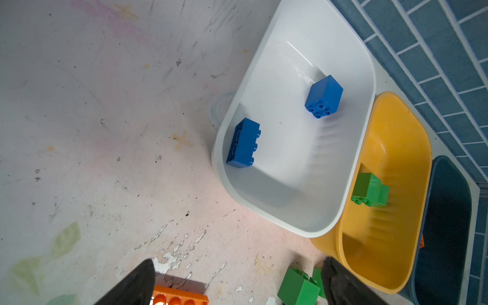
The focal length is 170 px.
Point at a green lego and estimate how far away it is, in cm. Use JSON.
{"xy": [370, 192], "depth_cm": 25.9}
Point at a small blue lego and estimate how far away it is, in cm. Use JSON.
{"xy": [326, 90], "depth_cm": 23.5}
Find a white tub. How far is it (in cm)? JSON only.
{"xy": [293, 185], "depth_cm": 24.4}
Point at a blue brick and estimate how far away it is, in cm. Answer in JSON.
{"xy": [436, 89], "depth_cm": 38.9}
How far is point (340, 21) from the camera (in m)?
0.209
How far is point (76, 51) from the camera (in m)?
0.160
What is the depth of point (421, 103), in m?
0.430
